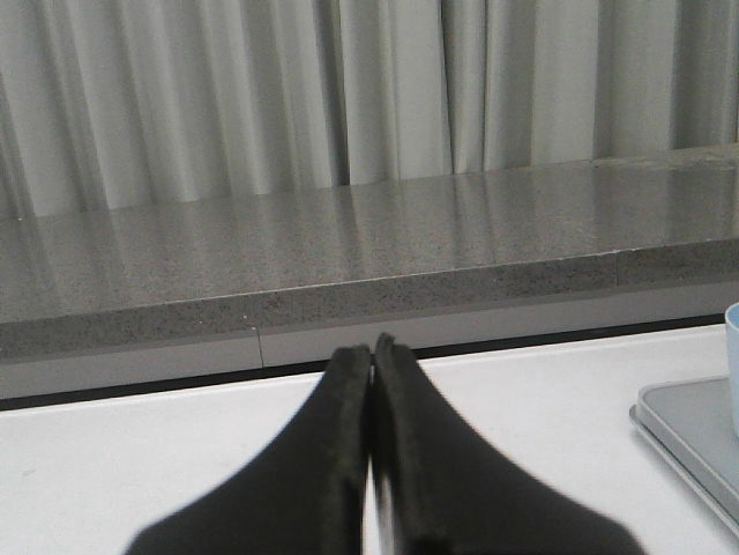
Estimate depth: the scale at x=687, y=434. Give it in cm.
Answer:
Around 38.3 centimeters
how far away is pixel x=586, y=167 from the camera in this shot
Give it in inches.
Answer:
Around 43.8 inches
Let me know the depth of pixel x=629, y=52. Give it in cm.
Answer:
Around 116.2 centimeters
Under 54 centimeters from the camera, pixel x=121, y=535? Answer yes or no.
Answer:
Yes
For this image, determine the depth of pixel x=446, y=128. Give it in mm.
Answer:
Around 1170 millimeters
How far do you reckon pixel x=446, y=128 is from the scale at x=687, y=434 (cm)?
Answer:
Around 87.4 centimeters
